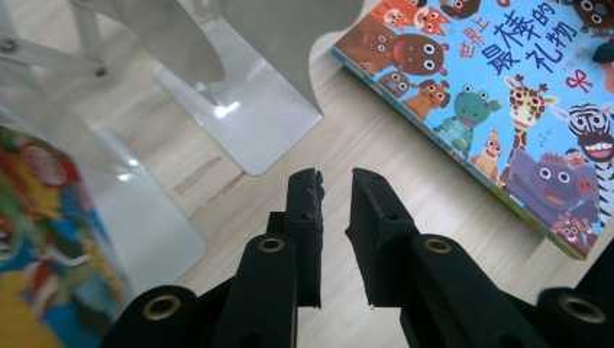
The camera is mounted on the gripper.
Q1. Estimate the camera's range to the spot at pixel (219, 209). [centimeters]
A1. 25.7

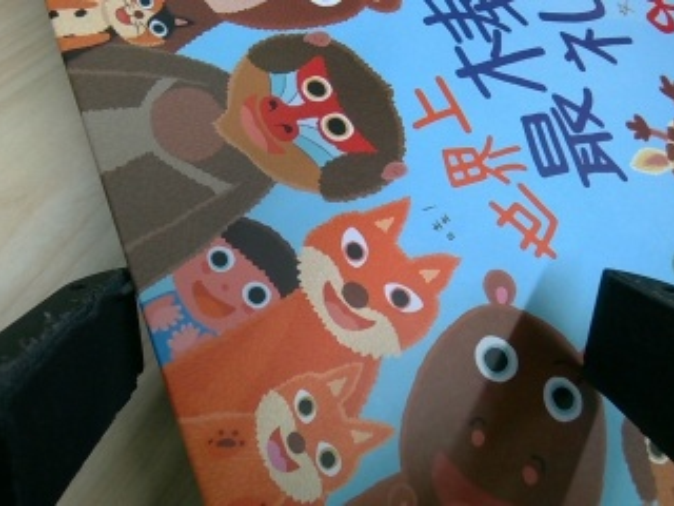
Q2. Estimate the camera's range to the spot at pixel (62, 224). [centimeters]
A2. 11.6

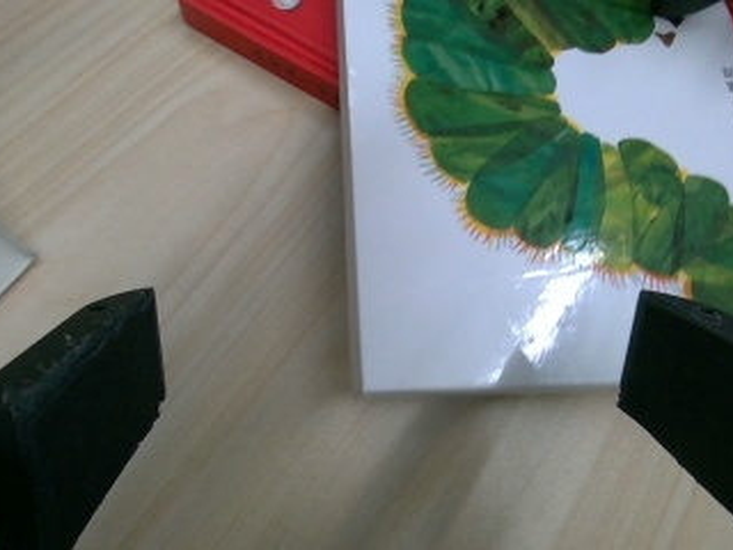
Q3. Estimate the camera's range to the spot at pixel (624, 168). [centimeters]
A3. 13.6

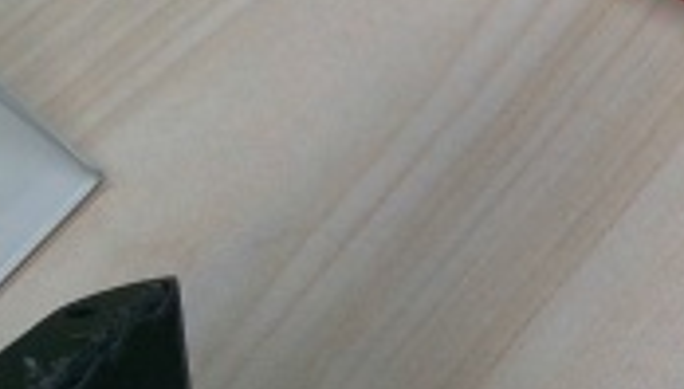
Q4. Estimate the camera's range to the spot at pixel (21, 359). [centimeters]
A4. 7.4

